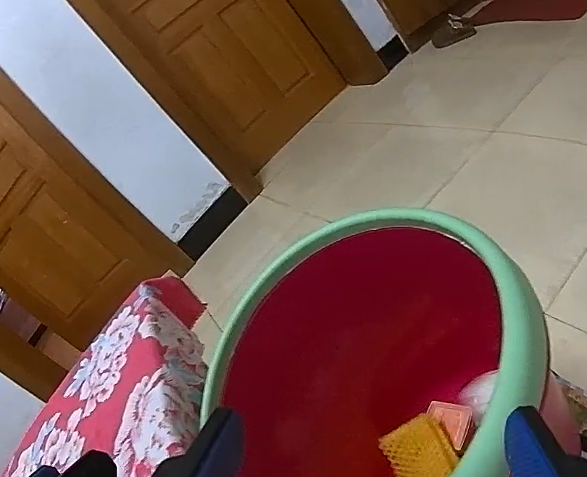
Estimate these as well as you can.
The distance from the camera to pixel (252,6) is 80.3in.
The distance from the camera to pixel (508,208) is 38.6in.
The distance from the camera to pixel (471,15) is 83.9in.
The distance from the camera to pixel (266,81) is 85.3in.
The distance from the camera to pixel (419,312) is 13.7in.
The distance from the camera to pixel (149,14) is 71.4in.
